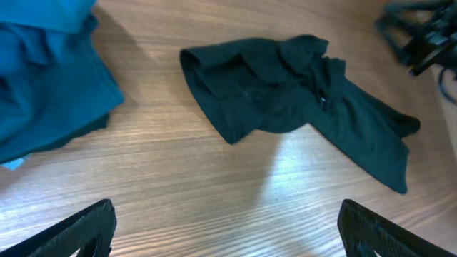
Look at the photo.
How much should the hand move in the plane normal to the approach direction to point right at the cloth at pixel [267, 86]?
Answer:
Right: 7.1 centimeters / down: 4.7 centimeters
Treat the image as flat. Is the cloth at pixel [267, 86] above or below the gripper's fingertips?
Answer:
Above
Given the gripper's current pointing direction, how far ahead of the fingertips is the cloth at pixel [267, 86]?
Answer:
35.2 centimeters
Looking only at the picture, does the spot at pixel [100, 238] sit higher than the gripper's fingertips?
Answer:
No
